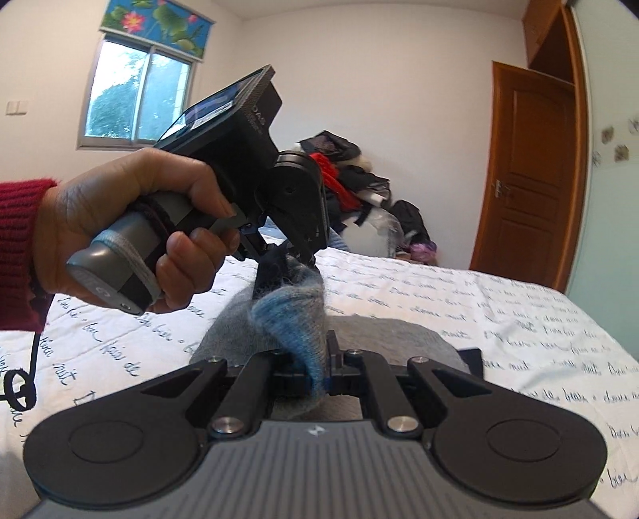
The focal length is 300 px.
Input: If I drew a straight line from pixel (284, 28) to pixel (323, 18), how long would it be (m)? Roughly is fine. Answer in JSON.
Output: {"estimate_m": 0.4}
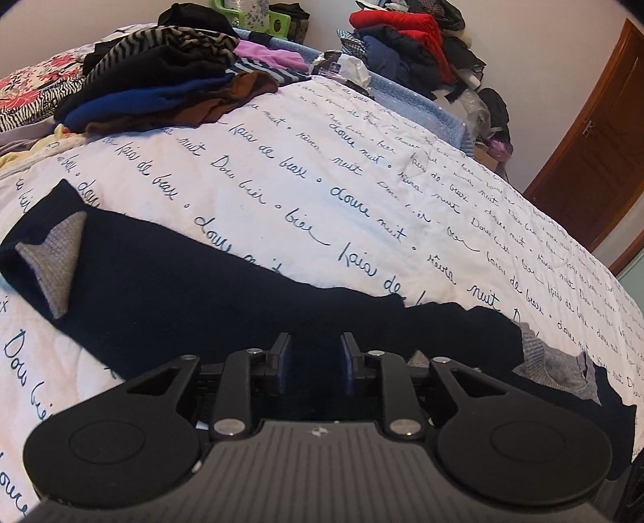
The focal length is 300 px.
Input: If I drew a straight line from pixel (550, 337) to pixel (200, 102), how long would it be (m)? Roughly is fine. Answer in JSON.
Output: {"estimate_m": 0.6}
